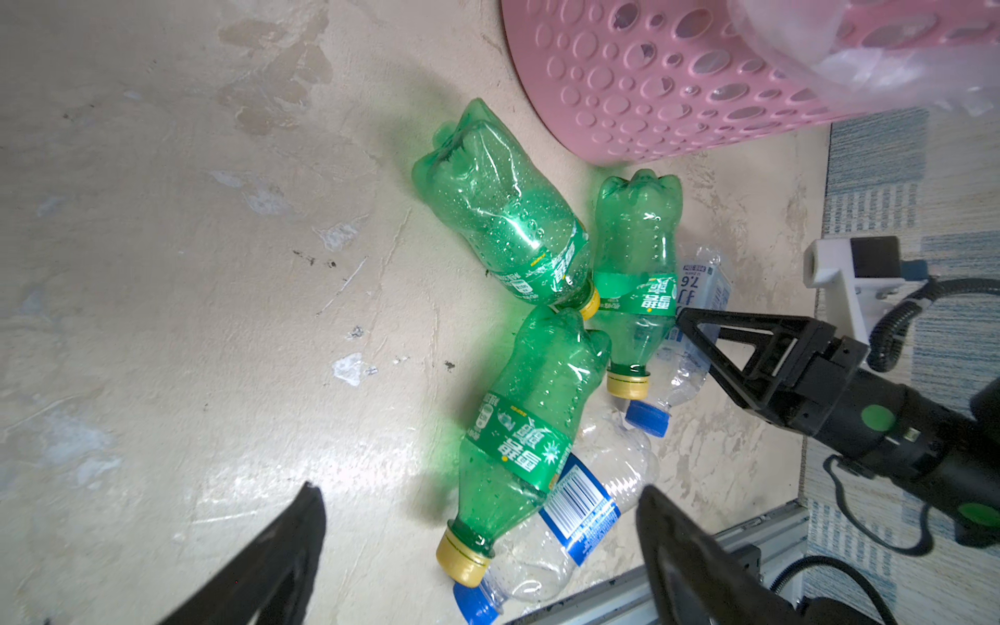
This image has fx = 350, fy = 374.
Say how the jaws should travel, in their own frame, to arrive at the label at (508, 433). right 0.017m; down 0.063m; forward 0.085m
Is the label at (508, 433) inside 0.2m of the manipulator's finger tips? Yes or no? yes
